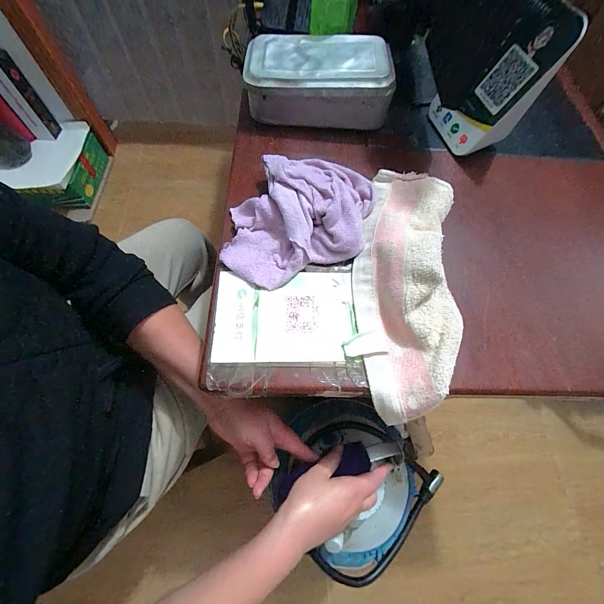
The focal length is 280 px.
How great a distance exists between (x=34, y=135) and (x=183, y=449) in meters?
1.343

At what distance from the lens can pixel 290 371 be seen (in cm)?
27.6

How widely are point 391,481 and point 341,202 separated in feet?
1.547

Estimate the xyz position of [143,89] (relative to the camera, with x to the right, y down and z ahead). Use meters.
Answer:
(-0.608, -0.819, 1.087)

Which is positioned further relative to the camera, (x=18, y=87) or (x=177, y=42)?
(x=18, y=87)

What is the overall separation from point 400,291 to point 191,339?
0.249 metres

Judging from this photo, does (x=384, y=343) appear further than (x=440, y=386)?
Yes

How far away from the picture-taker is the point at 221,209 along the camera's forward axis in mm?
1310

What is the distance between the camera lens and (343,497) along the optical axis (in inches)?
13.09

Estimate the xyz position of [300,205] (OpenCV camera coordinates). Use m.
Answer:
(-0.002, -0.104, 0.305)

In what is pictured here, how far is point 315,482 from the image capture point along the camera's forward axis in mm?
339

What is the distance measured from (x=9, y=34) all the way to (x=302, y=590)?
185.6 cm

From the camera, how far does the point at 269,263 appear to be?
0.318 m

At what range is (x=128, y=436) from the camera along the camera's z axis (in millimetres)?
366

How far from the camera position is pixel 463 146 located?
15.46 inches

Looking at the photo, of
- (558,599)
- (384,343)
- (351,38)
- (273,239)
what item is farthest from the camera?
(558,599)

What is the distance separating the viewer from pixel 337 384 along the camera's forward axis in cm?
27.6

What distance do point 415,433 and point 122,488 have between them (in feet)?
2.425

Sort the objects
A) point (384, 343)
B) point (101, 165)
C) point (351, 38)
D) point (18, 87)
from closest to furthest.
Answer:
point (384, 343) < point (351, 38) < point (18, 87) < point (101, 165)

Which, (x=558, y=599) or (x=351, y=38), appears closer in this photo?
(x=351, y=38)

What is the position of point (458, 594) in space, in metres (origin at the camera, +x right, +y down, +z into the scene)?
(0.427, 0.797, 0.769)

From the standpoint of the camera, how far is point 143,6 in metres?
0.826

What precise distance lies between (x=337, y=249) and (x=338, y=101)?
217mm
